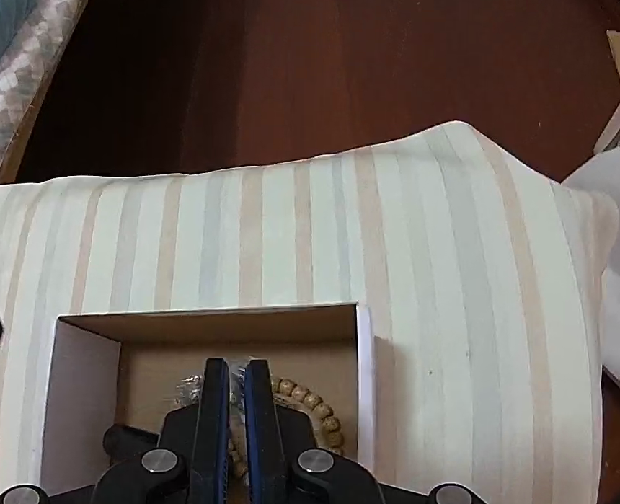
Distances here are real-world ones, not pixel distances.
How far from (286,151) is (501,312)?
68.6cm

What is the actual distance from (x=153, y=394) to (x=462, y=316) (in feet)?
0.667

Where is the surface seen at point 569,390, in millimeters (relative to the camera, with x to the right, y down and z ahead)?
(159, 80, 225)

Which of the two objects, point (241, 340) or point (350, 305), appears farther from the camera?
point (241, 340)

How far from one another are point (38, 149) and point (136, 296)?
1007mm

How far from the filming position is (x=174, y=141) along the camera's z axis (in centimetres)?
94.3

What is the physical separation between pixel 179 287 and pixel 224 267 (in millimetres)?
35

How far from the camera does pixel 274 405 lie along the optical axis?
0.098 metres

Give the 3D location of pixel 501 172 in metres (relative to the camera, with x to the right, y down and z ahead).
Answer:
(0.134, -0.054, 0.286)

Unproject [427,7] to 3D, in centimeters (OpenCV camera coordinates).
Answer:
(31.4, -60.0, 96.3)

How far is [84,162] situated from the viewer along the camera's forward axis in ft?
3.211

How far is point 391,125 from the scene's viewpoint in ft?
2.798

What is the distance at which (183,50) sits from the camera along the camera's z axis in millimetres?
1064

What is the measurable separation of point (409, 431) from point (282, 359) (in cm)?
8.9

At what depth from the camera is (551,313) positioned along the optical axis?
0.802ft

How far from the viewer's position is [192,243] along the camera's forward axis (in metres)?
0.312

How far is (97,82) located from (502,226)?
118.4 cm

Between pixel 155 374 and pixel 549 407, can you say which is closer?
pixel 549 407

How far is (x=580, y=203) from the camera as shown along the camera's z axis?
0.895ft

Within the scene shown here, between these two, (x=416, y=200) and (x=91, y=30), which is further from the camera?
(x=91, y=30)

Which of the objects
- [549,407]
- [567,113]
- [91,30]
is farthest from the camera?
[91,30]

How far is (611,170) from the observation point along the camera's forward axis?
1.742ft

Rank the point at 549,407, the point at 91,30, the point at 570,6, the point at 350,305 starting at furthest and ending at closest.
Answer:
the point at 91,30, the point at 570,6, the point at 549,407, the point at 350,305
